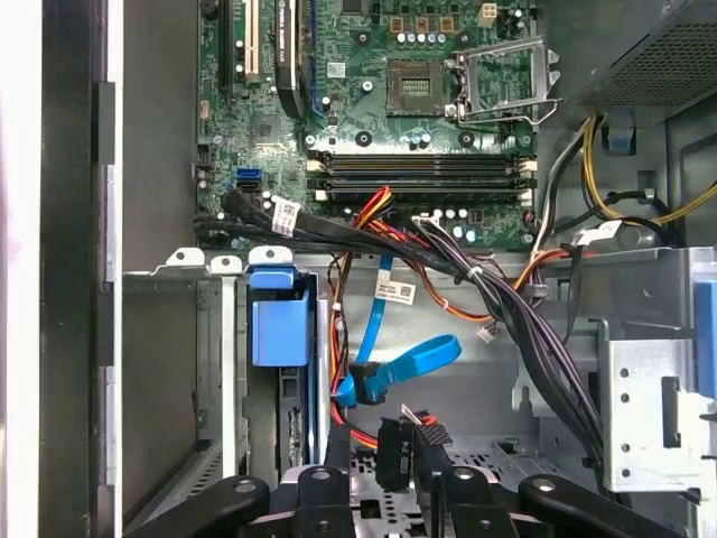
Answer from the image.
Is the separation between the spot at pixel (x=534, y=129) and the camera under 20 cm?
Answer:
No.
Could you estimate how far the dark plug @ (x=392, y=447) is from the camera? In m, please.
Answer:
About 0.160 m.
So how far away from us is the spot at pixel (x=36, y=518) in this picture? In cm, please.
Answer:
That's 15.8 cm.
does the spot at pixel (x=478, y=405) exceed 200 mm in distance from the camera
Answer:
Yes.
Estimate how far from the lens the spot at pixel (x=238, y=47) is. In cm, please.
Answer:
About 31.5 cm.
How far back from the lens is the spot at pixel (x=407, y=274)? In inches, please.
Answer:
12.1 in.
